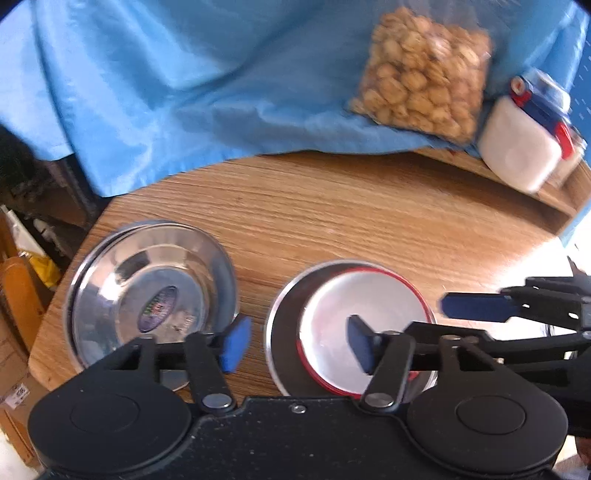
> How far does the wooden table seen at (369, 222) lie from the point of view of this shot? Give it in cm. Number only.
30.0
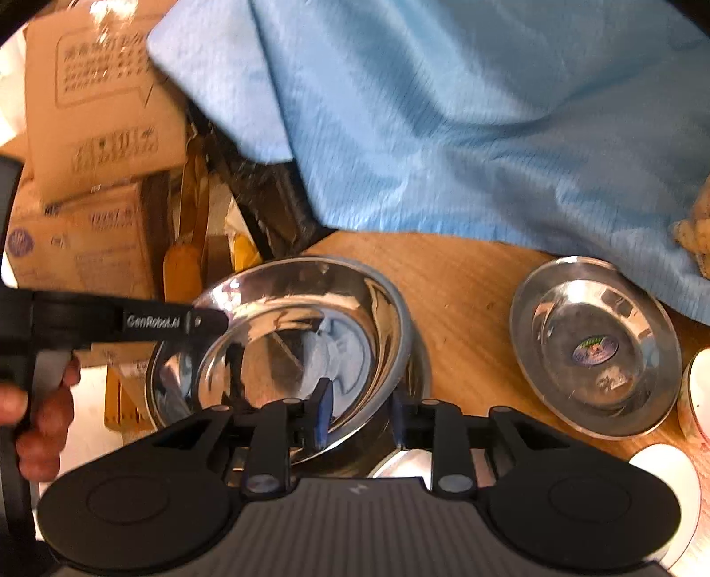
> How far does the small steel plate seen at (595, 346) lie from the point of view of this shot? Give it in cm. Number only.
19.6
